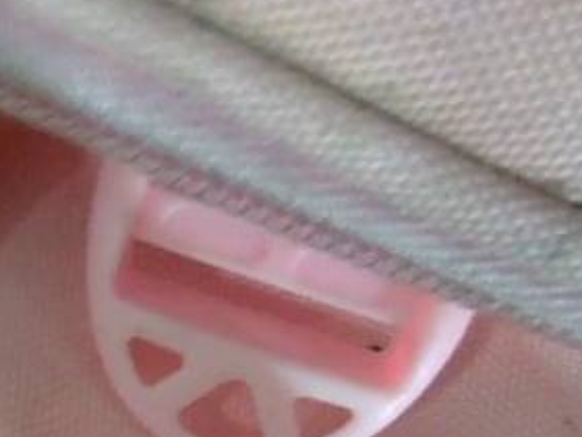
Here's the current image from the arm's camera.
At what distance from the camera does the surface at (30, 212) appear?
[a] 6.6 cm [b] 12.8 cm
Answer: a
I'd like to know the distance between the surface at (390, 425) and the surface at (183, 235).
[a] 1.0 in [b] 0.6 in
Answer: a
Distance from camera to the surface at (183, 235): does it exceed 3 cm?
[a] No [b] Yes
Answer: b
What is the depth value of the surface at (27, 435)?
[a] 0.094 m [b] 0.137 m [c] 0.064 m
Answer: c
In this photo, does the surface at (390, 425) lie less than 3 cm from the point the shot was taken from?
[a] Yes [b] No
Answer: b
